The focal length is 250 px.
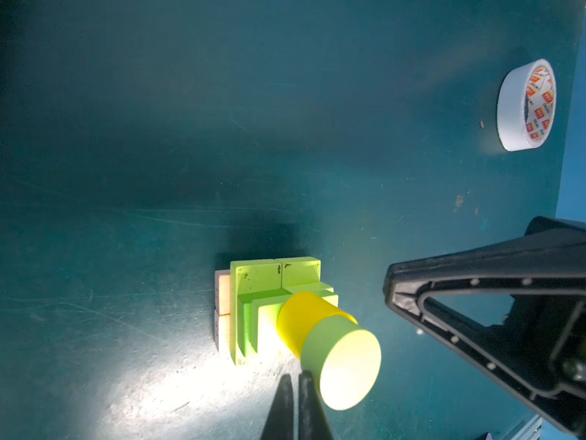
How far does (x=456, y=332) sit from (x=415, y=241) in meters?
0.17

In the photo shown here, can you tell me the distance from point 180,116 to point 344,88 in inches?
5.05

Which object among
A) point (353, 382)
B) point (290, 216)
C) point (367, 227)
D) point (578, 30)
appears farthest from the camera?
point (578, 30)

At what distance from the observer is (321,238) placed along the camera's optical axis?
8.05 inches

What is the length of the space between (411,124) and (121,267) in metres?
0.26

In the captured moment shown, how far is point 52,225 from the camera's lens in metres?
0.13

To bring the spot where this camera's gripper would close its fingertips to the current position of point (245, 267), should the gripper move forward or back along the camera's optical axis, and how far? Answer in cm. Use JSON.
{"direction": "forward", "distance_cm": 5.7}

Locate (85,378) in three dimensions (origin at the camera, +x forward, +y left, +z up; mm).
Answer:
(137, 120, -85)

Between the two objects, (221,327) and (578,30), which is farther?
(578,30)

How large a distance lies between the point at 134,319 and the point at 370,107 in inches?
9.11

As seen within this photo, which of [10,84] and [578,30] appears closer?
[10,84]

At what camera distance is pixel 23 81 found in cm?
12.2

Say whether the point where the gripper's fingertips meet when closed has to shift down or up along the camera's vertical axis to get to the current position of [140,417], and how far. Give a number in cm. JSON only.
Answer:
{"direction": "down", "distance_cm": 6.1}

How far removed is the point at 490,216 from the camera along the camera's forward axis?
1.063ft

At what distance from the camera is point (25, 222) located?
0.12 meters

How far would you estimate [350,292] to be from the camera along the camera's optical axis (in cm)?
22.3

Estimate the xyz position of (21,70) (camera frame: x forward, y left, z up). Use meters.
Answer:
(0.122, 0.127, 0.065)

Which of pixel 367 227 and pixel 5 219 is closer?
pixel 5 219

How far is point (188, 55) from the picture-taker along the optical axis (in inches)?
6.02

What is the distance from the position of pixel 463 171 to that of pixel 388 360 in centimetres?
22.0

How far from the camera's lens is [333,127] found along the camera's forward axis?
20.3 cm

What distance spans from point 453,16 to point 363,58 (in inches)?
5.11

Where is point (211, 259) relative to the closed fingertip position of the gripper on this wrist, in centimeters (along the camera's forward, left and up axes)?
(7.5, 5.6, 3.2)

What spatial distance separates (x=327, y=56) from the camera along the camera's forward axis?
0.644 feet

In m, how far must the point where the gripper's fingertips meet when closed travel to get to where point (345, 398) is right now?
0.02

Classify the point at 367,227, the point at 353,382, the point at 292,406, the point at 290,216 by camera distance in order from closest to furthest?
the point at 292,406 → the point at 353,382 → the point at 290,216 → the point at 367,227

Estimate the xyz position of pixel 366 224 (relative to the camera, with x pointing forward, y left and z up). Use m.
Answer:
(0.226, -0.068, -0.005)
